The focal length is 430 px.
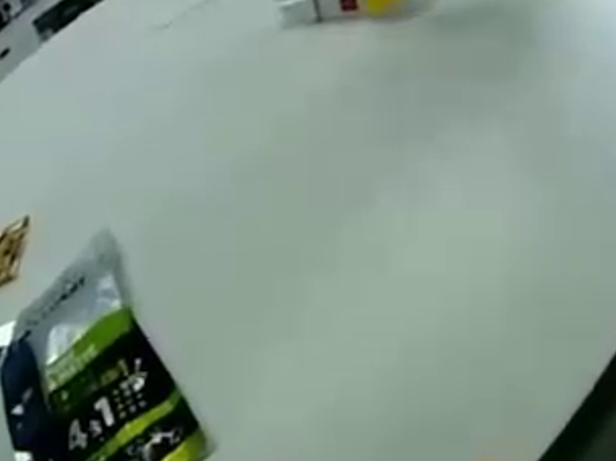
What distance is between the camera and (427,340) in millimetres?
155

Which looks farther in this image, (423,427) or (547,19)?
(547,19)

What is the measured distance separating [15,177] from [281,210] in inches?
13.48

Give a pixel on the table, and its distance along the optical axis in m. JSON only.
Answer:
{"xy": [393, 214], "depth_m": 0.198}

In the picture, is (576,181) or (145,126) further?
(145,126)

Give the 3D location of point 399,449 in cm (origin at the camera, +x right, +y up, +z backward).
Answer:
(3.0, -7.6, -13.3)

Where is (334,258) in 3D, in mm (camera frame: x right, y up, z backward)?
(12, -13, -191)

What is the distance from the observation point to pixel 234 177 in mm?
248

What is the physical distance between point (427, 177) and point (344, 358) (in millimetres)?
99

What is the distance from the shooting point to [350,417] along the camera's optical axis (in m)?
0.146

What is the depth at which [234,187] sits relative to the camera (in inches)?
9.54

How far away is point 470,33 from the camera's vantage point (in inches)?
11.34

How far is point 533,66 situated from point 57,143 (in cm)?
42.7

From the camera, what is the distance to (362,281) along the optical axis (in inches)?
7.09

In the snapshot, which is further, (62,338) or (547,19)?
(547,19)

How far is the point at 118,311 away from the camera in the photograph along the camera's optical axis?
0.684 feet

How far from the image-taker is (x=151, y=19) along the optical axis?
1.819 feet

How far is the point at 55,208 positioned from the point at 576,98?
376mm
